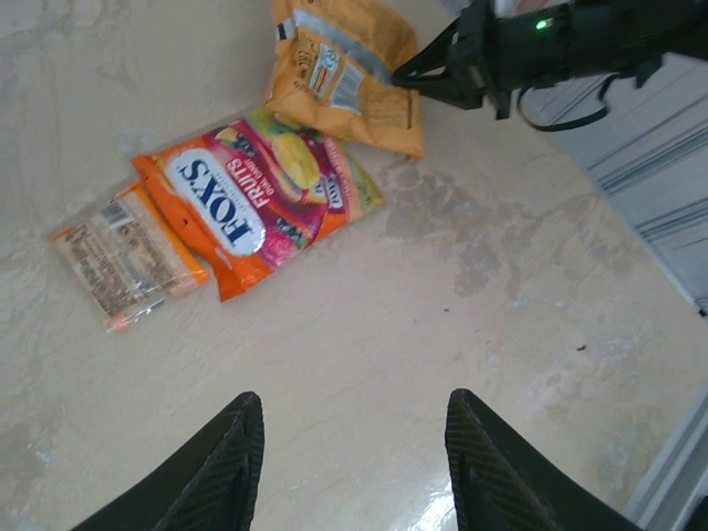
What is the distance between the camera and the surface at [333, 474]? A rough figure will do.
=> 13 in
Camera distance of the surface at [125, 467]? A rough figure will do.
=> 11 in
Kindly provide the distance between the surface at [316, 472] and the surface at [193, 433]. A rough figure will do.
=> 4 in
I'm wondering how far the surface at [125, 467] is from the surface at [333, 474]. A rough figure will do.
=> 6 in
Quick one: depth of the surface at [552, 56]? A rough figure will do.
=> 13 in
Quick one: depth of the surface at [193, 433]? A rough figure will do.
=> 12 in
